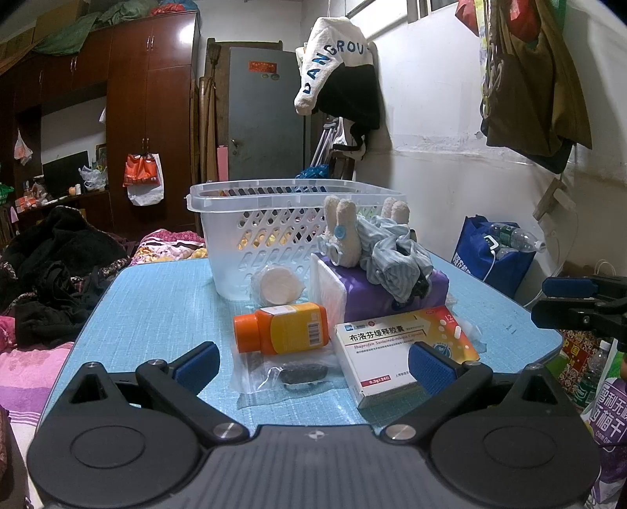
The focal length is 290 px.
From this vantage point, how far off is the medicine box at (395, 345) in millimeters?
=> It's about 228 millimetres away.
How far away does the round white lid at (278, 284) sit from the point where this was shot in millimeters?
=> Roughly 279 millimetres from the viewpoint.
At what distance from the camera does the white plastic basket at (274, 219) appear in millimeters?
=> Close to 316 millimetres.
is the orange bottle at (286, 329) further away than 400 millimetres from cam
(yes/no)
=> No
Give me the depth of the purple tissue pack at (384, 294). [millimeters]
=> 248 millimetres, roughly.
